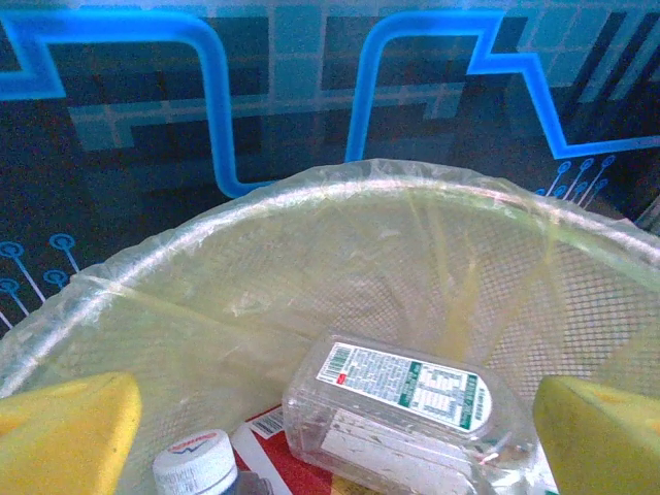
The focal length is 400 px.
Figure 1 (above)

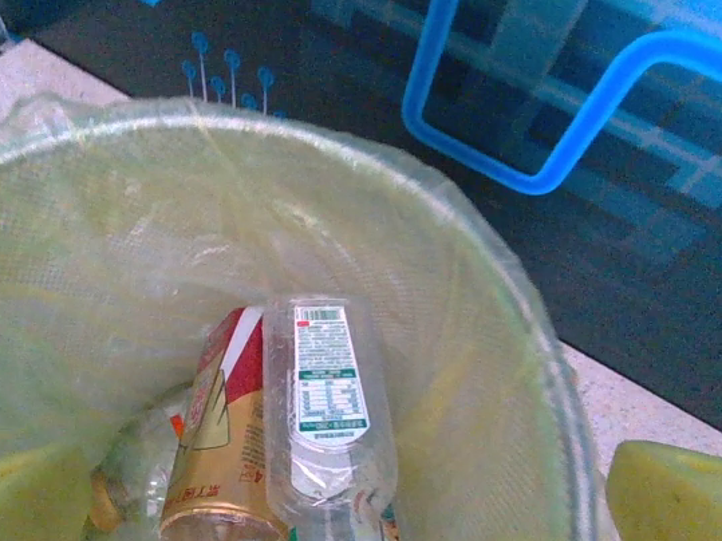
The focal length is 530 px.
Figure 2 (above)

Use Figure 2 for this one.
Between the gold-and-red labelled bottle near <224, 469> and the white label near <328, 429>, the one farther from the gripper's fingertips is the gold-and-red labelled bottle.
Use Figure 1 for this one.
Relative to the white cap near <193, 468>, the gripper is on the right.
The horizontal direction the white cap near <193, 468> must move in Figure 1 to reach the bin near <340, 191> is right.
